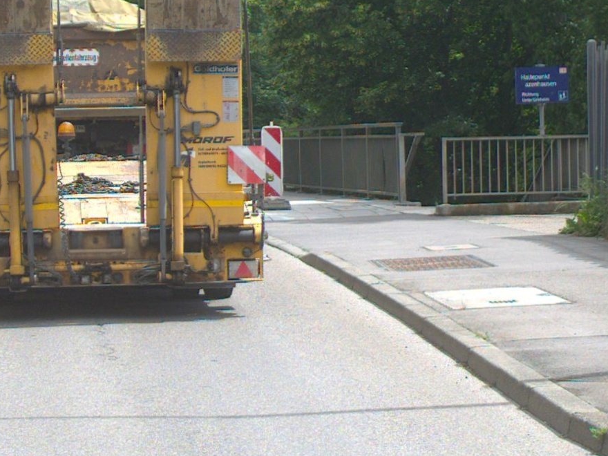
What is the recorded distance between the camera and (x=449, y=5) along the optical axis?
3985 centimetres

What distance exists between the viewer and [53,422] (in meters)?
12.2

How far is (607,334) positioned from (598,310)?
1522mm

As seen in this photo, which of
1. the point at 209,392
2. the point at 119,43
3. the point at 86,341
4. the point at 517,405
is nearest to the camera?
the point at 517,405

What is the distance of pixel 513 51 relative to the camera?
40224 mm

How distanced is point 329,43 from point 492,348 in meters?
26.5

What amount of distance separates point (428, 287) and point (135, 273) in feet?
9.15

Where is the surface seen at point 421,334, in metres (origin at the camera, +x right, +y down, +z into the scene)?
(0.82, 0.73, 16.53)

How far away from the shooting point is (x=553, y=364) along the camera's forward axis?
44.1ft

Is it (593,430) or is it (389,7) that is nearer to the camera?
(593,430)

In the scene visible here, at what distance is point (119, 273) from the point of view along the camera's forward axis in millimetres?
17475

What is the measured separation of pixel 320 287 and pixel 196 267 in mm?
3953

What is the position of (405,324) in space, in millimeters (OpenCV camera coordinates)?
(734, 691, 17126)

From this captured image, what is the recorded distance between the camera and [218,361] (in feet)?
49.5

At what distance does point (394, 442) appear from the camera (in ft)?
37.3

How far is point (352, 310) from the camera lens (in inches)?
726

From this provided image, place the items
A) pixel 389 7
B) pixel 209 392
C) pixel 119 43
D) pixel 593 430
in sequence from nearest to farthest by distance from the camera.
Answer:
pixel 593 430
pixel 209 392
pixel 119 43
pixel 389 7

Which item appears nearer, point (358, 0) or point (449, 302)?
point (449, 302)

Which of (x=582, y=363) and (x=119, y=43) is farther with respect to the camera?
(x=119, y=43)

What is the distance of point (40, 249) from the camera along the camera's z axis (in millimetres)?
17128

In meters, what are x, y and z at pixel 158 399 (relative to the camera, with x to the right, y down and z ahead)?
(-0.80, 0.94, 13.06)

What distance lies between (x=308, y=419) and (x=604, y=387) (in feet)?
5.06

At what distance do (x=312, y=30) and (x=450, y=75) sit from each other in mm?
2511
